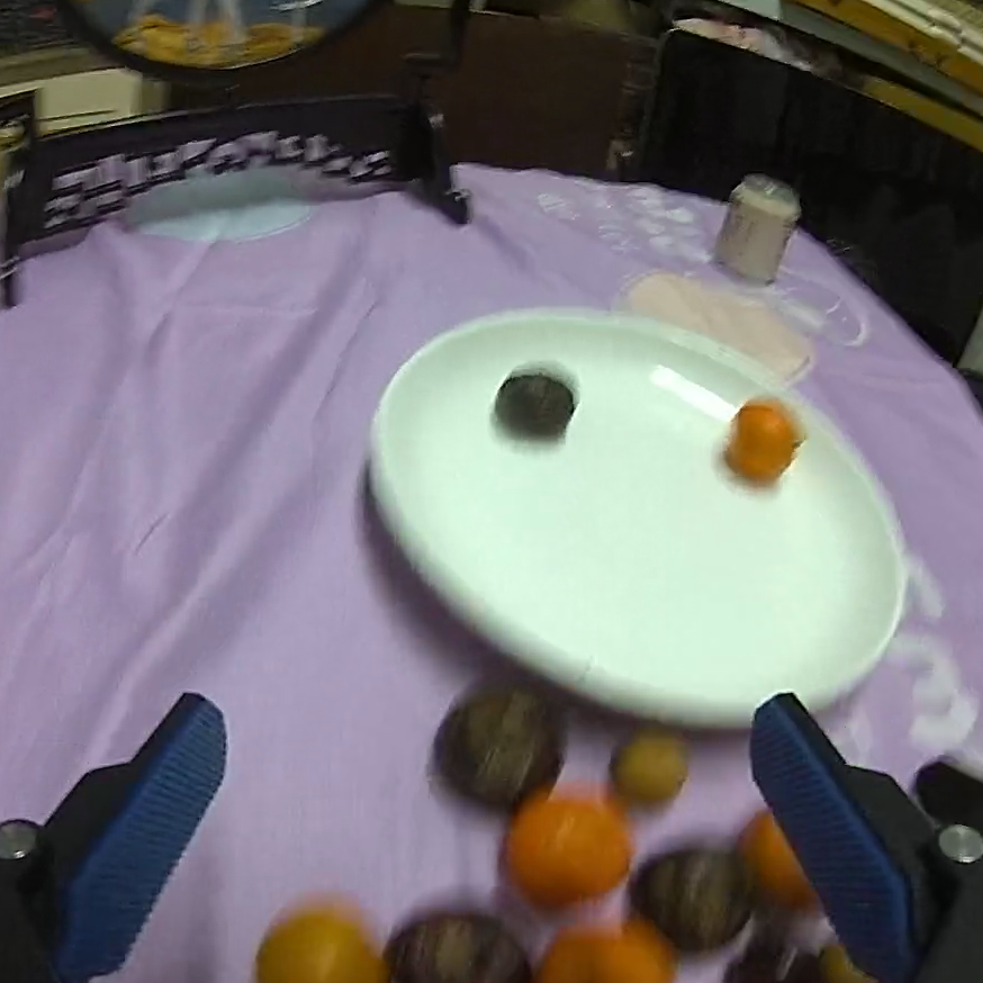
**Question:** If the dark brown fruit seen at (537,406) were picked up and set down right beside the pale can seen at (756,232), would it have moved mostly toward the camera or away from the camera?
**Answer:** away from the camera

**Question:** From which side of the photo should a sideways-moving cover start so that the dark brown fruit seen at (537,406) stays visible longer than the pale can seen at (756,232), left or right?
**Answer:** right

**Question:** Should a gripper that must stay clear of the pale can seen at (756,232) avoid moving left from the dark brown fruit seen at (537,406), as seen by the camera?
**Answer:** no

